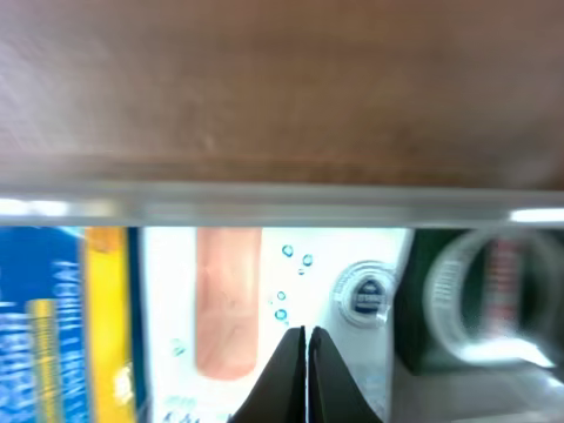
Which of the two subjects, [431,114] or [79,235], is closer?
[79,235]

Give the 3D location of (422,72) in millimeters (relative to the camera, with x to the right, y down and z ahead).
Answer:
(56, -55, 147)

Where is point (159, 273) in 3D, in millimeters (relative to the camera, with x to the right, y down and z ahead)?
(-38, 19, 123)

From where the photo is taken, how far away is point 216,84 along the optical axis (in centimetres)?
14.4

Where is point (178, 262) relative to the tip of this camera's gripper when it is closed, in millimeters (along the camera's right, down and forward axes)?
(-39, -18, 29)

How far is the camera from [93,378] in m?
0.12

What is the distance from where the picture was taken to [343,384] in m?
0.07

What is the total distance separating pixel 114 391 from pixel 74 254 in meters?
0.05

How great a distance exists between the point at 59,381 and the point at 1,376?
0.053 feet

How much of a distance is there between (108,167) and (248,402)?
11.4cm

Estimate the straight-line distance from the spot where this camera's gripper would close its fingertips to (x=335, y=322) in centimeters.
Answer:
4.0

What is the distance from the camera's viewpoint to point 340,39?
0.14 metres

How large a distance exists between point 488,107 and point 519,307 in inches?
3.15

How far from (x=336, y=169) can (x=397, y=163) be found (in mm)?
25

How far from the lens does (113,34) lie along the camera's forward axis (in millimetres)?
141

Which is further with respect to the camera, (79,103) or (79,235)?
(79,103)

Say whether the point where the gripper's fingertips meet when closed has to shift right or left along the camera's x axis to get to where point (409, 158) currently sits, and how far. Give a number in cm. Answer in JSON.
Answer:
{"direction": "right", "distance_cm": 4.5}

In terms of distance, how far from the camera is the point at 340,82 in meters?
0.15

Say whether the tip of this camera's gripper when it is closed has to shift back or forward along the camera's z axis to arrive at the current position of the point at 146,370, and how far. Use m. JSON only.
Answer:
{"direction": "forward", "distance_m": 0.031}

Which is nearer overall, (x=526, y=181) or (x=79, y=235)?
(x=79, y=235)

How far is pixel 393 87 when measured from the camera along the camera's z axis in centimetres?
14.7

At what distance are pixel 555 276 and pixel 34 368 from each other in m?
0.18

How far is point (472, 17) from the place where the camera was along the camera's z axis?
14.5 centimetres

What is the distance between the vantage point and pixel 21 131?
0.471 feet

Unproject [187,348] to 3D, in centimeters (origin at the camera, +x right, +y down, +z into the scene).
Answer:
(-3.1, 4.5, 12.7)
